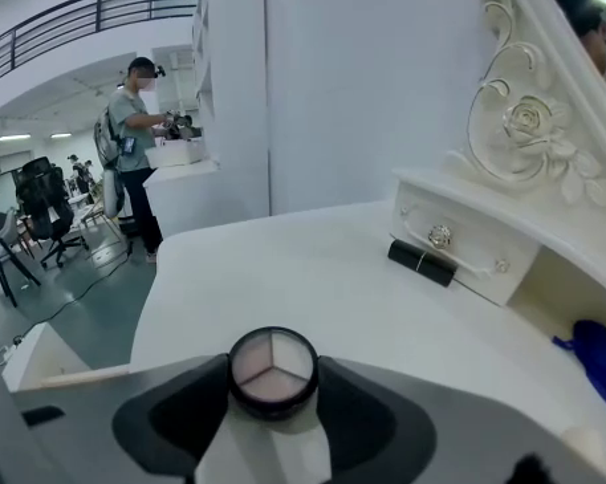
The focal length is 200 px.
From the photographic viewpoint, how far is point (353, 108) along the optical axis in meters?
0.463

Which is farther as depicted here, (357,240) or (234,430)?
(357,240)

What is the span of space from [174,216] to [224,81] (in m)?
0.672

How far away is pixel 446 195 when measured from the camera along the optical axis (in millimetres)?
186

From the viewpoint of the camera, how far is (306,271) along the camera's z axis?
0.665 ft

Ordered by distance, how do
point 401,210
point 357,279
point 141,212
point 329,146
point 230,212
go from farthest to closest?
1. point 141,212
2. point 230,212
3. point 329,146
4. point 401,210
5. point 357,279

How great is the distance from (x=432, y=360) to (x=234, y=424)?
13.6cm

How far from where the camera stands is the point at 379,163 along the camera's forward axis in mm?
440

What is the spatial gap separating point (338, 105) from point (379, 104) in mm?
146

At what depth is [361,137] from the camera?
0.468 m

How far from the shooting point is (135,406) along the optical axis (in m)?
0.032

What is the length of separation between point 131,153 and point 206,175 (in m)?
0.837

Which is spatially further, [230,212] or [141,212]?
[141,212]

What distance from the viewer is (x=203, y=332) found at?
0.127 metres

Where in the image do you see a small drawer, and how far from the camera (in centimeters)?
[440,236], 19.5 centimeters

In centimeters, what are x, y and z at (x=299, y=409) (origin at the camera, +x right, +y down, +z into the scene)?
(0.0, 10.1, 9.9)

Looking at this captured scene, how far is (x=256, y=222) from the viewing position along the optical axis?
0.308m

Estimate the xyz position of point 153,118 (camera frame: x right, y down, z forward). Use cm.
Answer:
(-99.0, -88.2, 104.8)

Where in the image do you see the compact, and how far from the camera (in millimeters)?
(273,370), 91 millimeters
